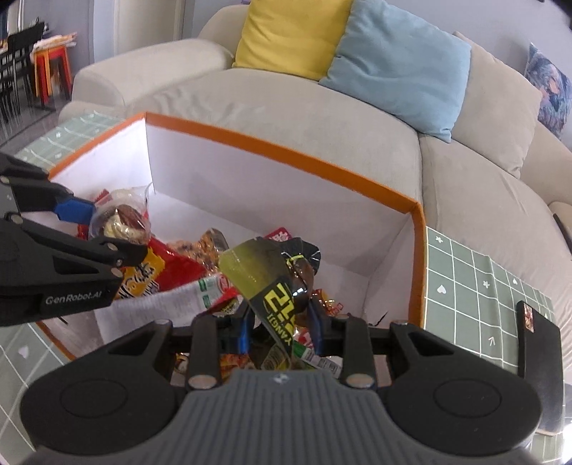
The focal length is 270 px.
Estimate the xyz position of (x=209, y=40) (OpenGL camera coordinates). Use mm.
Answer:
(-308, 841, -863)

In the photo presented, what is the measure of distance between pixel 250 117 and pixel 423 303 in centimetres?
48.5

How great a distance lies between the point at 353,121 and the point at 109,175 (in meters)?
0.537

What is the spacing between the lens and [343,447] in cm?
3.6

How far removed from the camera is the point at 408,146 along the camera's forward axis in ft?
1.870

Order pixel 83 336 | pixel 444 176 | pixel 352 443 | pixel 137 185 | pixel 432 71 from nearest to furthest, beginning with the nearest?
pixel 352 443 → pixel 83 336 → pixel 137 185 → pixel 444 176 → pixel 432 71

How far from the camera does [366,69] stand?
0.655m

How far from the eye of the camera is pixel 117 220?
151 mm

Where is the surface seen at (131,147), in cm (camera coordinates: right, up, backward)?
(-16.4, 10.2, -24.5)

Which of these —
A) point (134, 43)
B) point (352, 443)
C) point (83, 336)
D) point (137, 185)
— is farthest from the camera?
point (134, 43)

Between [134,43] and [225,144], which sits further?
[134,43]

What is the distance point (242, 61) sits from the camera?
809 mm

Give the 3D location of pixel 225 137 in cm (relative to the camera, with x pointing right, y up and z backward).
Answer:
(-5.2, 9.5, -22.9)

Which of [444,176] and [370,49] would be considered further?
[370,49]

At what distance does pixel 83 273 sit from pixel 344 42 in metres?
0.903

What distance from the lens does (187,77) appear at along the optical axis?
2.322 ft

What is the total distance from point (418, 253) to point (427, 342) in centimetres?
11.4

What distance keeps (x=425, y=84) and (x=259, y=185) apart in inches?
27.37

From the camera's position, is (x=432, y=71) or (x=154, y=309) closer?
(x=154, y=309)

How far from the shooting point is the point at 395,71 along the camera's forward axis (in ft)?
2.041

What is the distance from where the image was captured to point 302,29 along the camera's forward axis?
2.280 ft

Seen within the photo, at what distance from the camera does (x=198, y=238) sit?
0.923 ft

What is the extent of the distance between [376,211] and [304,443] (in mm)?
213
